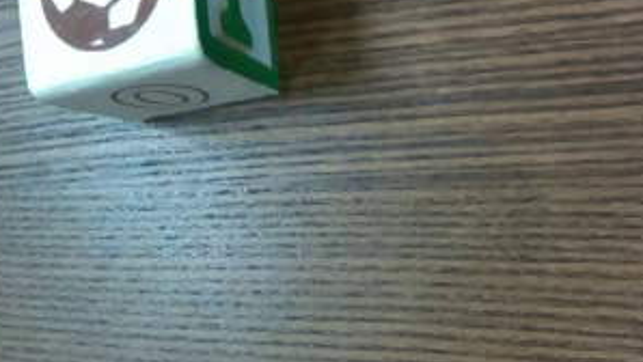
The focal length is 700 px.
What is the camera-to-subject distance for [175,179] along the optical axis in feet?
0.426

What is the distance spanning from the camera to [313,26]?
0.122m

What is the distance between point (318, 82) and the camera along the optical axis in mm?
122

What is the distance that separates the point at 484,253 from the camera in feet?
0.365

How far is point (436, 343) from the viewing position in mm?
113

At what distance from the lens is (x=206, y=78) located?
0.347 ft

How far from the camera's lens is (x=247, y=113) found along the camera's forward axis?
126 millimetres

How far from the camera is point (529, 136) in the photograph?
11.0 centimetres

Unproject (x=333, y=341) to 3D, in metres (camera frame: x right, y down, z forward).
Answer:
(0.002, 0.028, 0.118)

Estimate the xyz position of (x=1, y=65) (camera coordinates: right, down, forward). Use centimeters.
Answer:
(-6.8, -2.4, 14.5)

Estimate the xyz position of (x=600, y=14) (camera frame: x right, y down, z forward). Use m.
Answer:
(0.041, -0.024, 0.108)

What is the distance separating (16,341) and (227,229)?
5.5 cm

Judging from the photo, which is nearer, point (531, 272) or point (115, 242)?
point (531, 272)

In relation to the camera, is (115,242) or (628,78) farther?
(115,242)

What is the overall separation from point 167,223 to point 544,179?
2.62 inches

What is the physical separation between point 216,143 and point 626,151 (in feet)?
0.220

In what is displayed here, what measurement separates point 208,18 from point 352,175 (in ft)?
0.120

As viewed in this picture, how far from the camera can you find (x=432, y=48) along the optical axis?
0.380 feet

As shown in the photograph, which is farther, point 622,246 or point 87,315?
point 87,315

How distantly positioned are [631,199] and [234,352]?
0.228 feet
